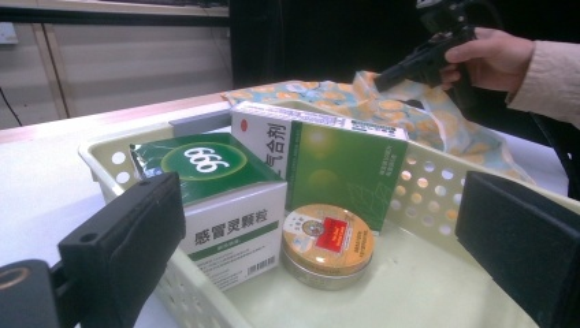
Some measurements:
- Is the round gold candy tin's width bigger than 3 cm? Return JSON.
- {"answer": true}
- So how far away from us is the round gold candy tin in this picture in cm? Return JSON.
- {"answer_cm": 22.0}
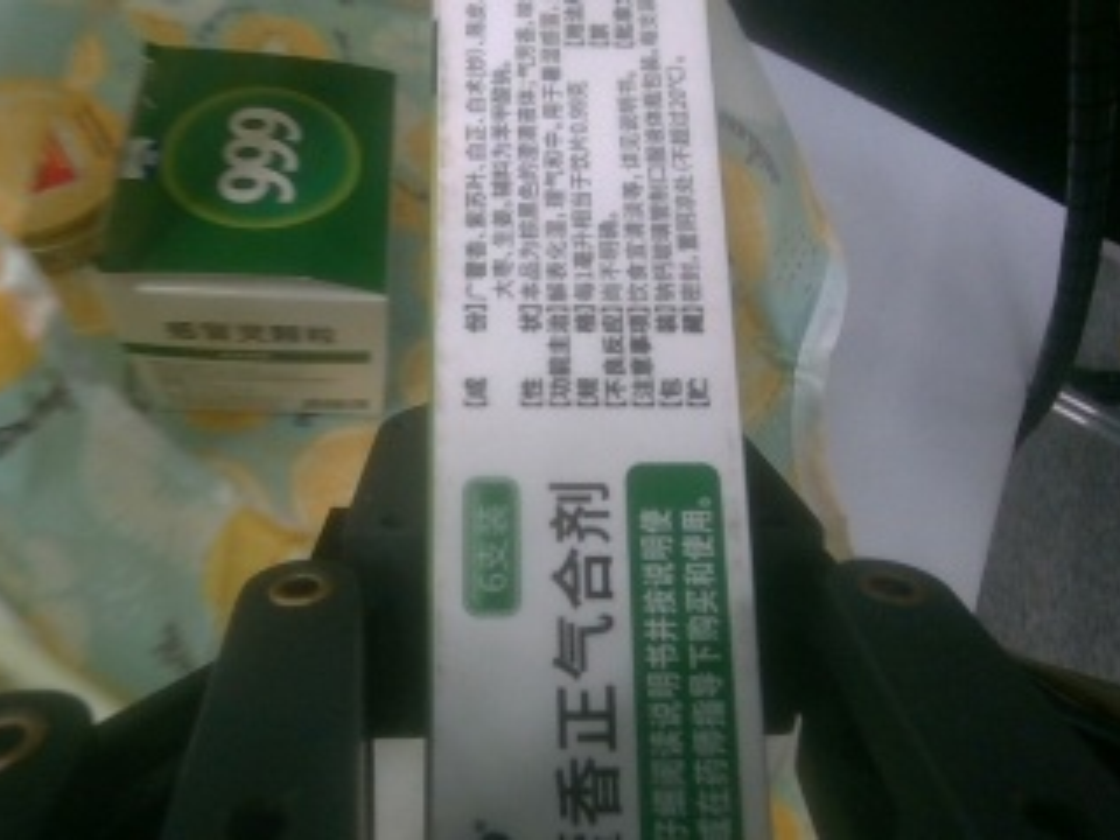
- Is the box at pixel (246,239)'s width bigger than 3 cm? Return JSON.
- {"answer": true}
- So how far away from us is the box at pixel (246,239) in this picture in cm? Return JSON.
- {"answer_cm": 19.9}
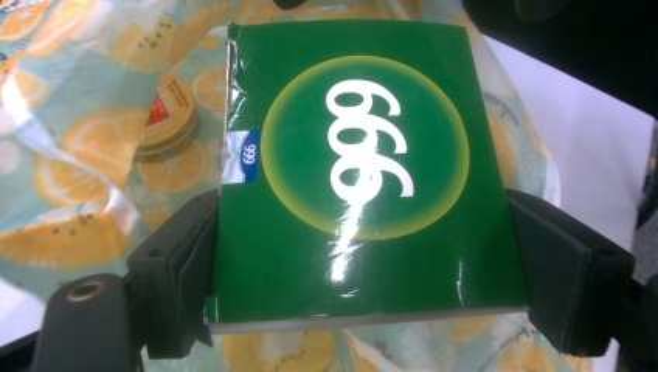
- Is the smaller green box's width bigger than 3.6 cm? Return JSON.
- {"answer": true}
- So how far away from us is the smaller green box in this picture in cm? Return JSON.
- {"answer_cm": 7.3}
